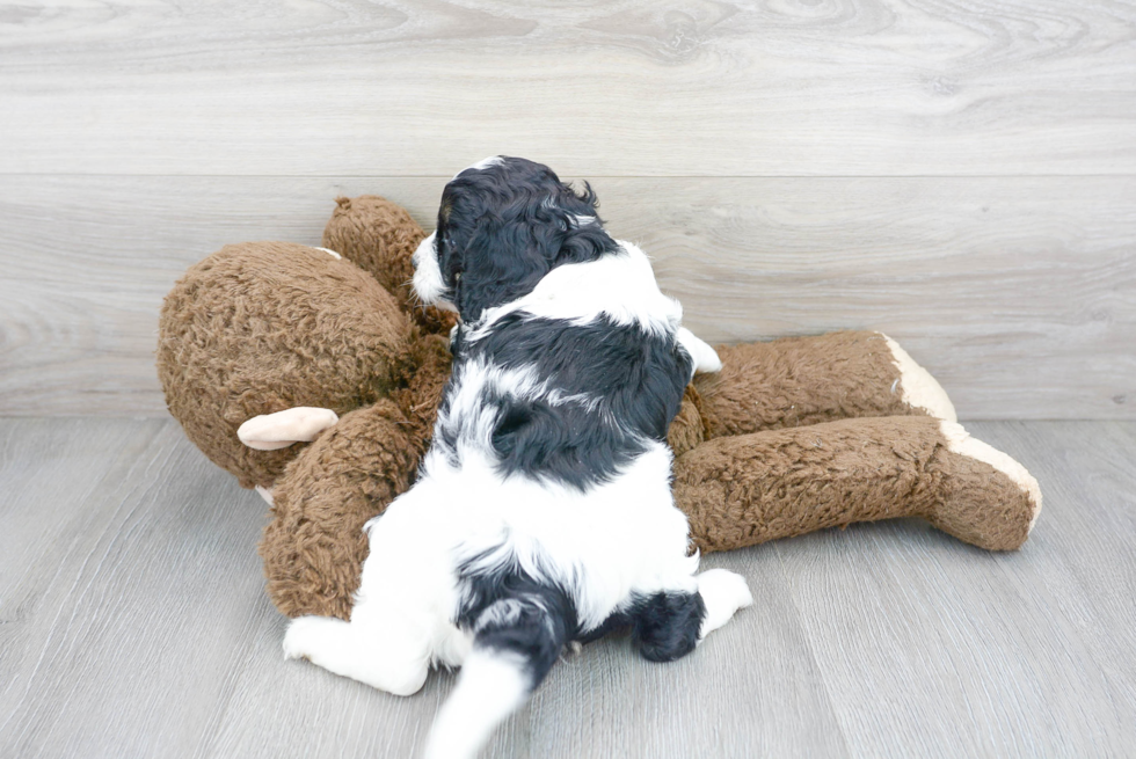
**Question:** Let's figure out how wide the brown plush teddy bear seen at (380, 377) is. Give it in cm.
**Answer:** Close to 24.6 centimetres.

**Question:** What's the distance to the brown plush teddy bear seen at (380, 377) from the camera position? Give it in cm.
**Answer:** Close to 62.9 centimetres.

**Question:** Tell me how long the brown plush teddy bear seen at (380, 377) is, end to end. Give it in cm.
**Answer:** Estimated 55.0 centimetres.

